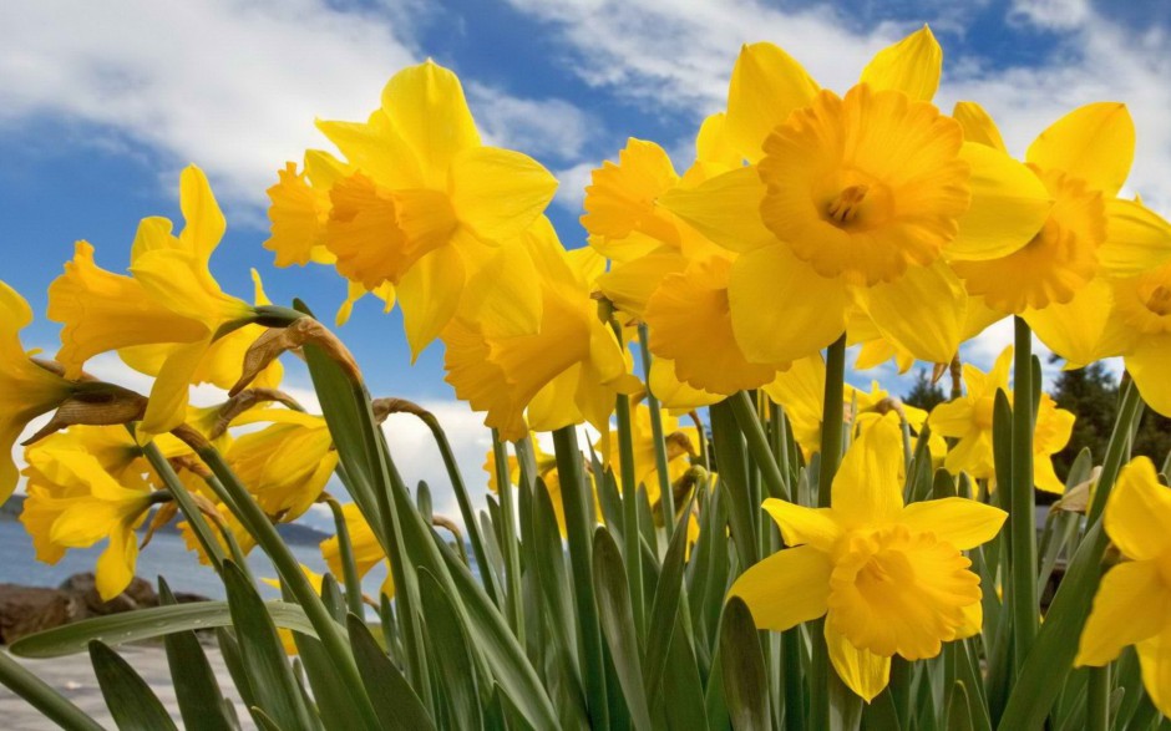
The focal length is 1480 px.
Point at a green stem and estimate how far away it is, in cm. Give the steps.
Location: (1022, 499)
Edge pixels: (1019, 318), (1019, 669)
Size in the image = 669 - 318 = 351 px
Real size ≈ 11.0 cm
Depth = focal length * real size / size in the image = 1480 * 11.0 / 351 = 46.4 cm
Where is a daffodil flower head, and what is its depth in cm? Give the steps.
Location: (872, 565)
Edge pixels: (763, 628), (974, 501)
Size in the image = sqrt((974 - 763)^2 + (628 - 501)^2) = 246 px
Real size ≈ 7.1 cm
Depth = focal length * real size / size in the image = 1480 * 7.1 / 246 = 42.7 cm
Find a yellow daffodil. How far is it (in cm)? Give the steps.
Location: (855, 207)
Edge pixels: (664, 203), (1049, 207)
Size in the image = sqrt((1049 - 664)^2 + (207 - 203)^2) = 385 px
Real size ≈ 10.0 cm
Depth = focal length * real size / size in the image = 1480 * 10.0 / 385 = 38.4 cm
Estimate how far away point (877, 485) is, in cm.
43.4
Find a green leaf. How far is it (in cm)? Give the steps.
Location: (148, 627)
Edge pixels: (9, 646), (300, 609)
Size in the image = sqrt((300 - 9)^2 + (646 - 609)^2) = 293 px
Real size ≈ 9.3 cm
Depth = focal length * real size / size in the image = 1480 * 9.3 / 293 = 47.0 cm
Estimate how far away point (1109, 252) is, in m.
0.431
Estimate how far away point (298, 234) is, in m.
0.489
